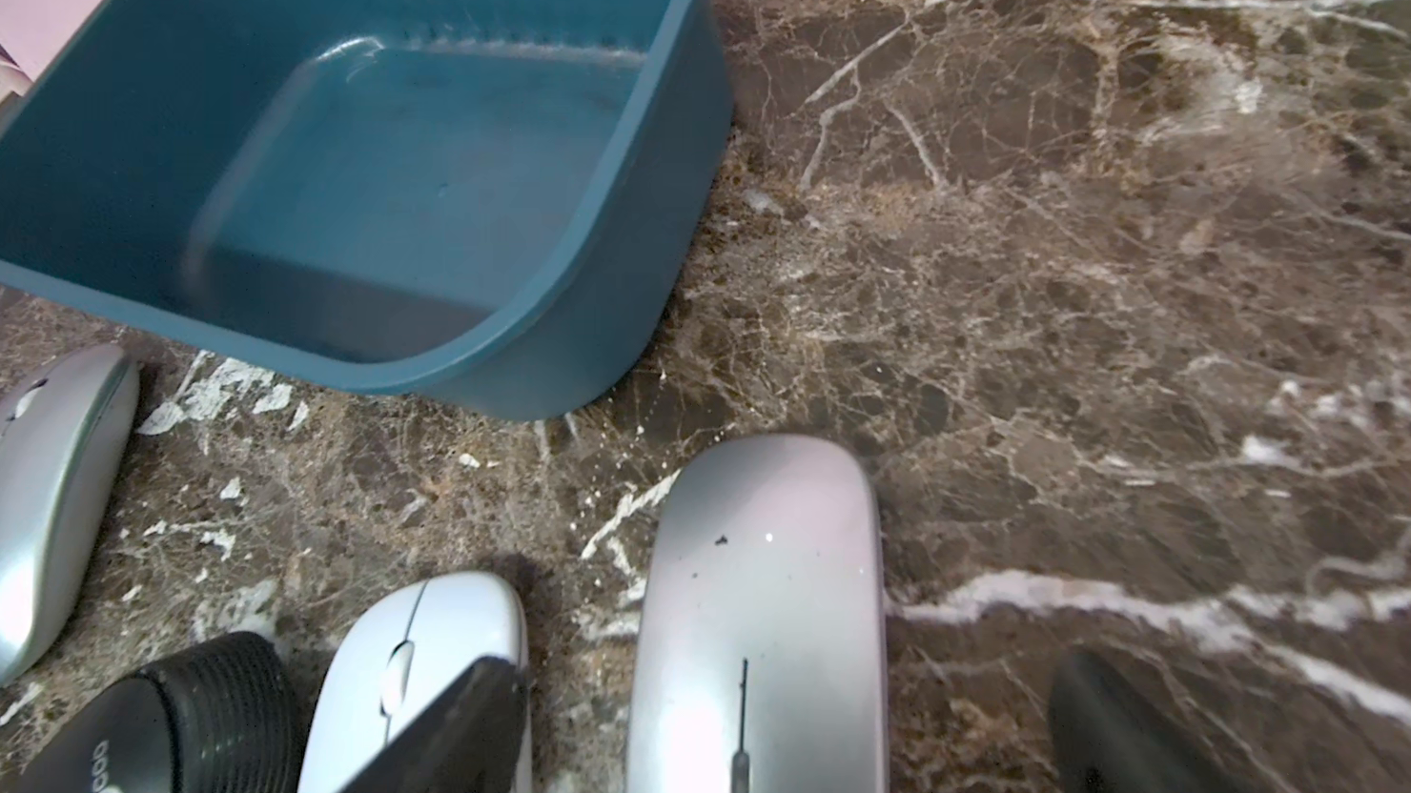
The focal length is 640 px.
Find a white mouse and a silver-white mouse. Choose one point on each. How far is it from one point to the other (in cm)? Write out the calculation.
White mouse: at (443, 622), depth ≈ 16.5 cm
Silver-white mouse: at (755, 758), depth ≈ 13.2 cm
Difference across the image ≈ 8.2 cm
Depth difference = 16.5 - 13.2 = 3.3 cm
Straight-line distance = sqrt(difference across the image^2 + depth difference^2) = sqrt(8.2^2 + 3.3^2) = 8.8 cm
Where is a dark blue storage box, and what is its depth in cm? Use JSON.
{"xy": [360, 157], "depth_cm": 26.9}
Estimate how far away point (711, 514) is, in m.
0.158
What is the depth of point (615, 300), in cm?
16.9
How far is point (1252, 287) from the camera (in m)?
0.168
